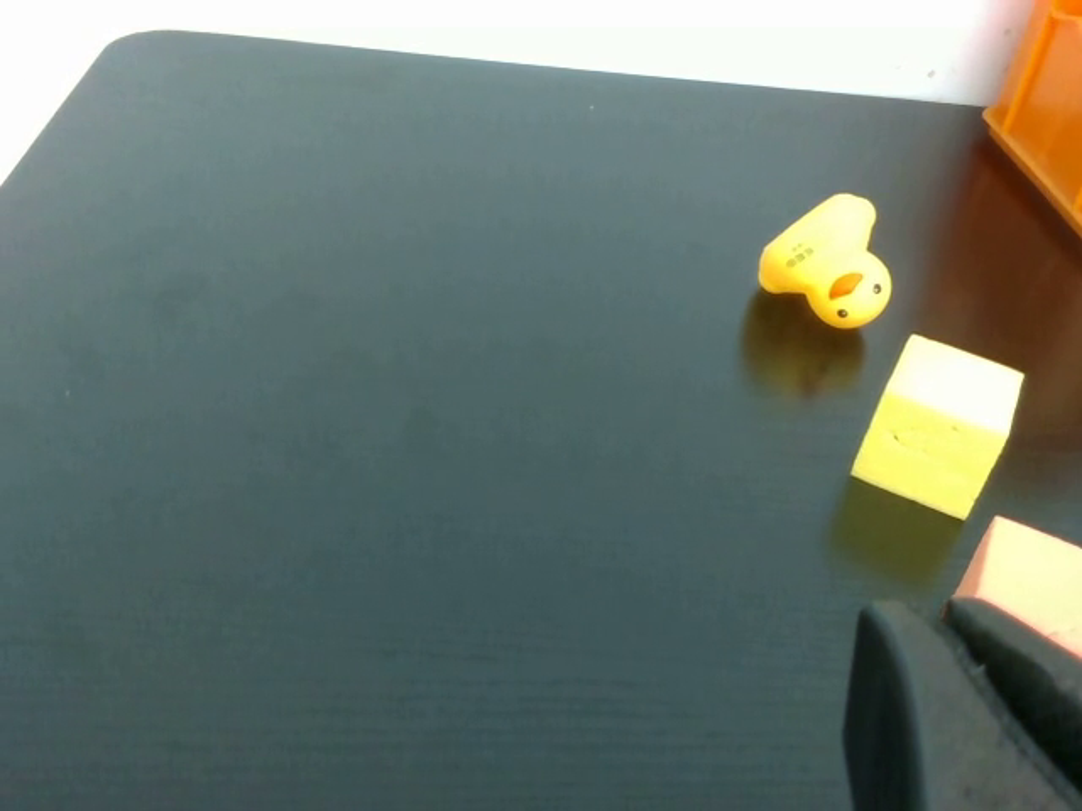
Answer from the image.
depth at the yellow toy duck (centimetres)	38.9
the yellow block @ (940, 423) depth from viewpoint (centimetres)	31.5
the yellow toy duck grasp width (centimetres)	4.3
